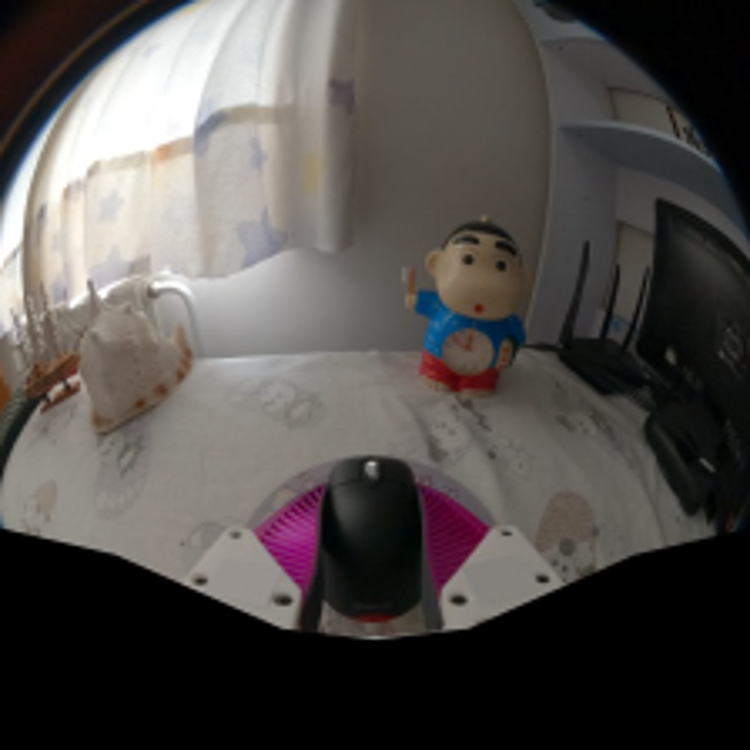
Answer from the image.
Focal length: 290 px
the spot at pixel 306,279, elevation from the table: 0.053 m
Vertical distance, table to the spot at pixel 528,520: 0.000 m
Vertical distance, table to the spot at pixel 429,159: 0.330 m
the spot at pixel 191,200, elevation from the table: 0.261 m
